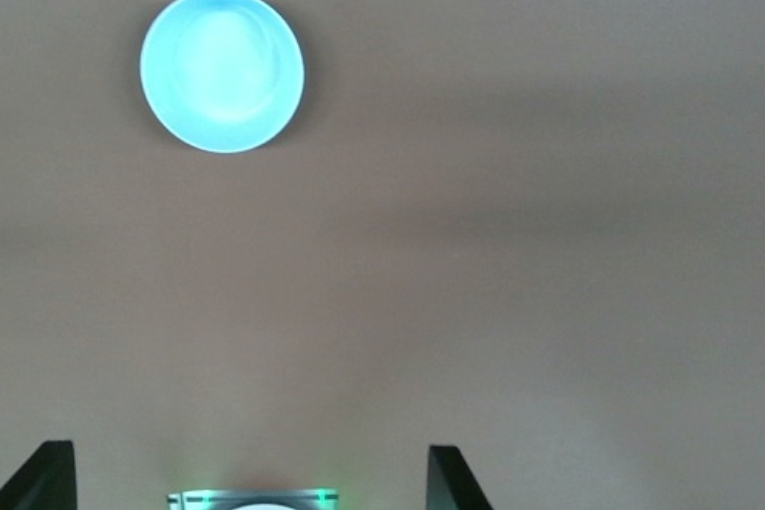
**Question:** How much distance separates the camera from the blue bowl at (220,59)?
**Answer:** 0.481 m

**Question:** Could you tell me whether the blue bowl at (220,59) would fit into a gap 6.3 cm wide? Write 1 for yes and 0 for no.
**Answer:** 0

